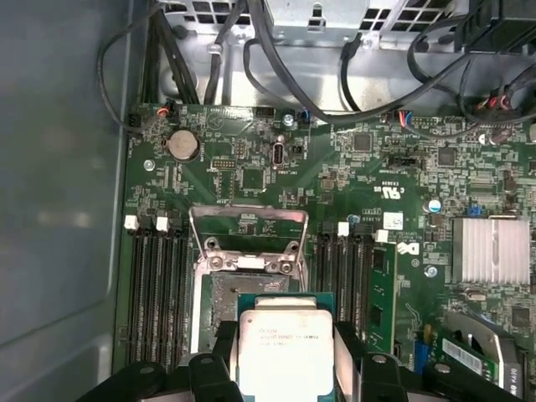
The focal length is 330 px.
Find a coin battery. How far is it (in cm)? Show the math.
Pixel: (182, 144)
Edge pixels: (171, 133), (195, 157)
Size in the image = √((195 − 171)² + (157 − 133)²) = 34 px
Actual size ≈ 2.2 cm
Depth = focal length × actual size ÷ size in the image = 330 × 2.2 ÷ 34 = 21.4 cm
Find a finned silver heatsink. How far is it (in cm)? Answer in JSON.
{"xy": [490, 250], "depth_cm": 21.0}
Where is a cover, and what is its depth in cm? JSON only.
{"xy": [249, 213], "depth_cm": 22.6}
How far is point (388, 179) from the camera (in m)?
0.226
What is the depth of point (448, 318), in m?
0.194
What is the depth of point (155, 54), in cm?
24.8
